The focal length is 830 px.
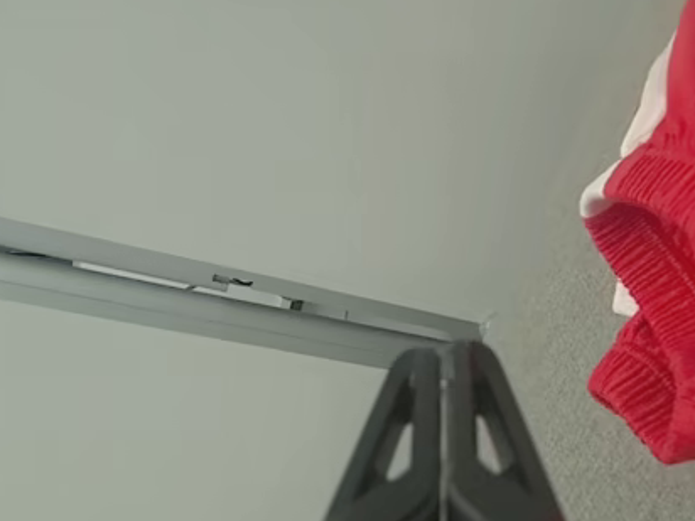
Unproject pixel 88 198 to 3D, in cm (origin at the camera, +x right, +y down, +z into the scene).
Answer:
(-21.2, -5.2, 72.2)

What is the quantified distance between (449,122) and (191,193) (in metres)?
0.225

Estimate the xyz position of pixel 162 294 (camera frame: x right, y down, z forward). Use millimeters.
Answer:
(-163, 30, 771)

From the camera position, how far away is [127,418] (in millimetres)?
827

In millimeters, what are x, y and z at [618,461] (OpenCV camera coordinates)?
(94, 69, 278)

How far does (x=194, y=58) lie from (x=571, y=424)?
18.03 inches

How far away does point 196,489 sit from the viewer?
0.879 metres

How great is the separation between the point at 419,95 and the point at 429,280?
183 mm

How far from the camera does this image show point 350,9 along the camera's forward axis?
0.650 metres

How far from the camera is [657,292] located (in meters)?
0.201

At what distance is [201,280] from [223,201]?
84 mm

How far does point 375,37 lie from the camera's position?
2.178ft

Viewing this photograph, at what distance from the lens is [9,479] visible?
2.801 feet

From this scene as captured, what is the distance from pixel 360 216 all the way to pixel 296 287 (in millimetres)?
93

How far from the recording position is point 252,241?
0.752 meters

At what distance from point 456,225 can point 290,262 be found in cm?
15.3

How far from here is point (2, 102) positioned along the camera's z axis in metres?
0.675

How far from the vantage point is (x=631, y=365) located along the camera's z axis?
201 millimetres
